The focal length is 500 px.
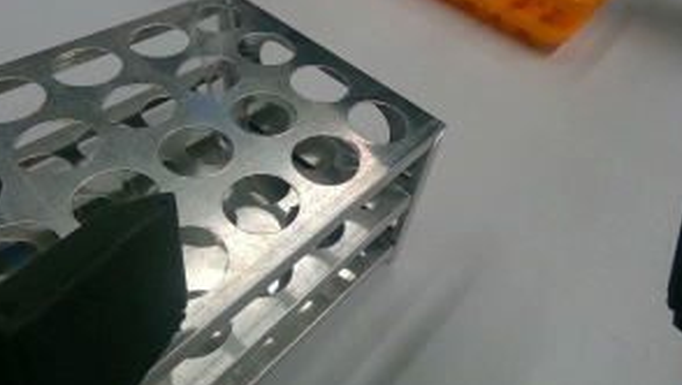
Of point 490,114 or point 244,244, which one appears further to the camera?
point 490,114

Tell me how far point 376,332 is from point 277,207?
8.2cm

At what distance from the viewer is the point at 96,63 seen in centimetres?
26.3

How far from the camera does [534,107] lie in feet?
0.959

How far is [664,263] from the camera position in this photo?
0.750 feet

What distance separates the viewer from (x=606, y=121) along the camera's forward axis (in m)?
0.293

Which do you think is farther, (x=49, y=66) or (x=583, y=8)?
(x=583, y=8)

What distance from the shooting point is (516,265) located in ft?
0.710

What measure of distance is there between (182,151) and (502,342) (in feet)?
0.450

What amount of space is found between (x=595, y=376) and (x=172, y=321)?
169 millimetres

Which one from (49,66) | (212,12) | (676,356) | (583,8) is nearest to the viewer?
(49,66)

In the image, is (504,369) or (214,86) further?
(504,369)

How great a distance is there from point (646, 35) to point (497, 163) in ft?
0.733

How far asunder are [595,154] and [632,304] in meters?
0.096

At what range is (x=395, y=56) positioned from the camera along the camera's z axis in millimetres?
304

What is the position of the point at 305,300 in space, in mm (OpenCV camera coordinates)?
(-10, 31, 146)

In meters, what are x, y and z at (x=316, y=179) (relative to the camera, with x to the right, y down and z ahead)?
(-0.006, -0.004, 0.137)

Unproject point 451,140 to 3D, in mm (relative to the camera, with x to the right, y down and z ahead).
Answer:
(59, -28, 262)

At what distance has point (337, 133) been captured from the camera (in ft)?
0.474

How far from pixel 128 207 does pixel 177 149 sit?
0.056 metres

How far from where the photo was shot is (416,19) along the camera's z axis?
1.099ft

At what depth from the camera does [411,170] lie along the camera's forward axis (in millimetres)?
169

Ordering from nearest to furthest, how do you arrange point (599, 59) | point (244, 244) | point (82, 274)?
point (82, 274), point (244, 244), point (599, 59)
